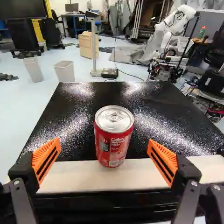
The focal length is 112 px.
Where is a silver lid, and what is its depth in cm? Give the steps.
Position in the image: (113, 118)
Endpoints: (94, 119), (133, 119)
Size in pixels = 133 − 94 = 39 px
Actual size ≈ 5.5 cm
Depth = focal length × actual size / size in pixels = 112 × 5.5 / 39 = 15.8 cm
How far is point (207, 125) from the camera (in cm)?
29.1
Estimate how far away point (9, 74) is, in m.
2.511
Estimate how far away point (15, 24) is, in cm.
293.7
